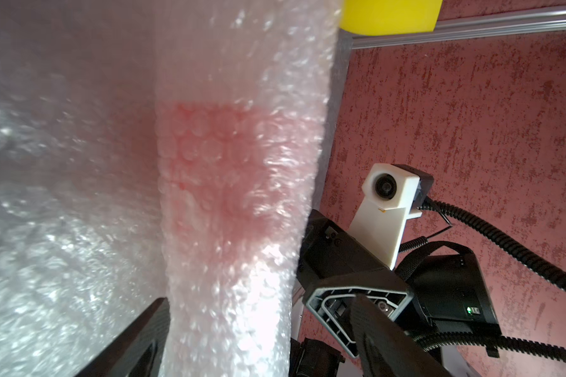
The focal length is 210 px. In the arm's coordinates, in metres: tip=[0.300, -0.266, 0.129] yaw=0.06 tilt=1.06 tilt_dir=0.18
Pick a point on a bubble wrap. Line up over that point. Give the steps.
Bubble wrap: at (62, 263)
Where the gripper would land: (129, 238)
Offset right in the image ≈ -0.034 m
Offset up in the image ≈ 0.004 m
Image right, in the arm's axes = (cos(yaw), sin(yaw)) = (cos(0.06), sin(0.06)) = (0.998, 0.060)
Image up, in the arm's axes = (-sin(yaw), cos(yaw)) = (-0.060, 0.998)
Move = offset right × image right + offset up × image up = -0.034 × (0.998, 0.060) + 0.004 × (-0.060, 0.998) = (-0.034, 0.002) m
Target = tip + move = (0.300, -0.266) + (-0.034, 0.002) = (0.266, -0.264) m
Length of the move = √((-0.034)² + 0.002²) = 0.034 m
Lined up before moving (within 0.02 m)? 0.034 ≥ 0.02, so no
